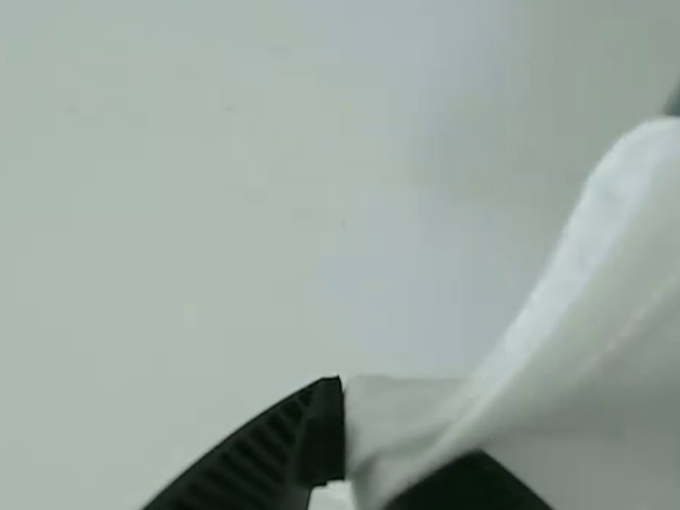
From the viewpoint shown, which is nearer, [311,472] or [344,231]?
[311,472]

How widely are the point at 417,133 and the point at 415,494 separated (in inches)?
7.50

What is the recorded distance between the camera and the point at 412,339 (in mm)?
305

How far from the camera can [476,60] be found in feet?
0.865

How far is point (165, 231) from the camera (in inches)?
10.64

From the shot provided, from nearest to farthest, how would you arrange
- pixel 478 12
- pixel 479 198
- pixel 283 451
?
1. pixel 283 451
2. pixel 478 12
3. pixel 479 198

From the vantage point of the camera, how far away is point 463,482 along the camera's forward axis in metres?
0.099

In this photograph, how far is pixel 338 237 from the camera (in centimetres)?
28.1

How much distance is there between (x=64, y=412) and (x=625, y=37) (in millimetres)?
280

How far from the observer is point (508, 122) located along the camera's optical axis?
276mm

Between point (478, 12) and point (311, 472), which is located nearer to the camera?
point (311, 472)

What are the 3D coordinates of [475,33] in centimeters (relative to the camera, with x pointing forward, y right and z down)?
(26.0, 5.2, -8.5)

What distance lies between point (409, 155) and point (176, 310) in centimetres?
11.4

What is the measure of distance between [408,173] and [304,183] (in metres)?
0.043

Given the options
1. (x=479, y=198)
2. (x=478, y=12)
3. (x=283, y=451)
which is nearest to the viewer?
(x=283, y=451)

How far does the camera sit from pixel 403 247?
0.288 m

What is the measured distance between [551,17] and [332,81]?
90 millimetres

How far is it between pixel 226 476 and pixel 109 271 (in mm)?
189

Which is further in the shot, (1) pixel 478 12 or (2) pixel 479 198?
(2) pixel 479 198

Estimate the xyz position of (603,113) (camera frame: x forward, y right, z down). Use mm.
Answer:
(285, 113, -61)

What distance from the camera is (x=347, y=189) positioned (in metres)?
0.275

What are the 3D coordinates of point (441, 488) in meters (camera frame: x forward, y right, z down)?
(0.099, 0.015, 0.035)

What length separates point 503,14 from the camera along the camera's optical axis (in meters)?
0.259
